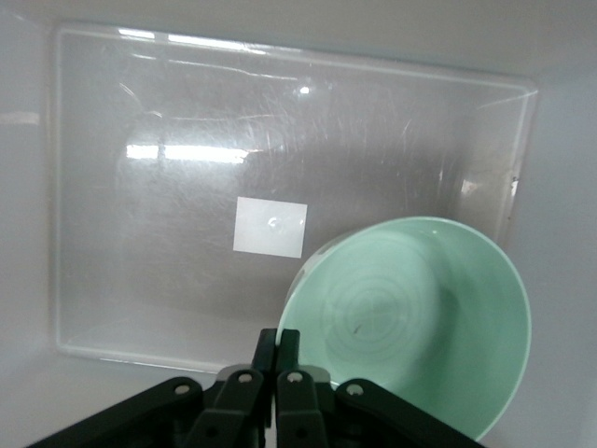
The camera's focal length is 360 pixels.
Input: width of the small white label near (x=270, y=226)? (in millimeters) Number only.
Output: 44
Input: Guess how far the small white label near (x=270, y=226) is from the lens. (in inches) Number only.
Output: 9.2
